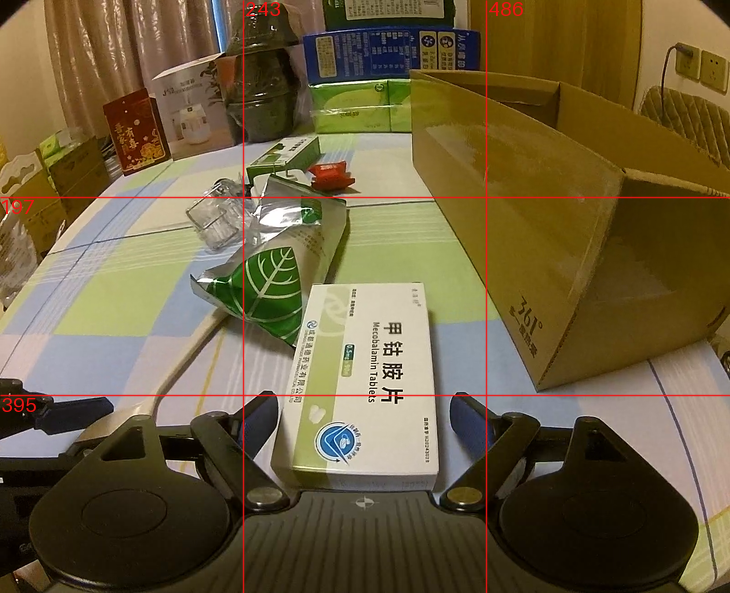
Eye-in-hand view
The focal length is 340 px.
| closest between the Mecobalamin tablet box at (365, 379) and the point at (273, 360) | The Mecobalamin tablet box at (365, 379). |
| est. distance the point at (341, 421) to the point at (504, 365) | 108 millimeters. |
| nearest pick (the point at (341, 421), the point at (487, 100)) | The point at (341, 421). |
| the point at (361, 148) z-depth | 461 millimeters. |
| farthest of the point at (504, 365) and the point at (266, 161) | The point at (266, 161). |
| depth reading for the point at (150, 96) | 440 millimeters. |
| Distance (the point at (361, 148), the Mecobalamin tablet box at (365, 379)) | 409 millimeters. |
